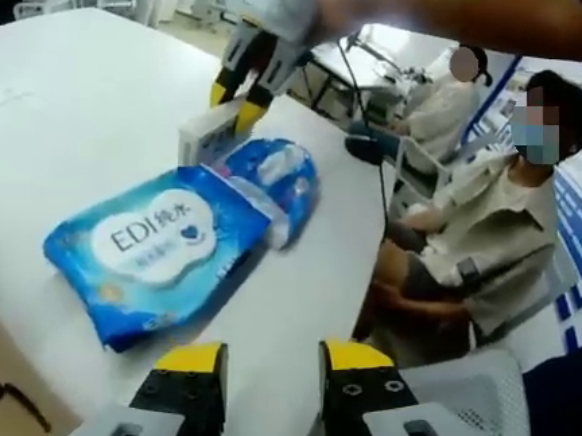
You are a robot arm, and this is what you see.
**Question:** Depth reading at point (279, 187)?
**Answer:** 28.2 centimetres.

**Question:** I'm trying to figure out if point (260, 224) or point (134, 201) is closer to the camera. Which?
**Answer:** Point (134, 201).

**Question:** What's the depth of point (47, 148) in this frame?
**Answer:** 23.8 centimetres.

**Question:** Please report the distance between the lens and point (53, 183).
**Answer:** 21.8 centimetres.

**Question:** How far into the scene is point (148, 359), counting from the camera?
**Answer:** 17.4 centimetres.

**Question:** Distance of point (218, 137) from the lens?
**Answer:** 29.6 centimetres.

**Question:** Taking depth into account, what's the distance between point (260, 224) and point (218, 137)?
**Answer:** 11.1 centimetres.

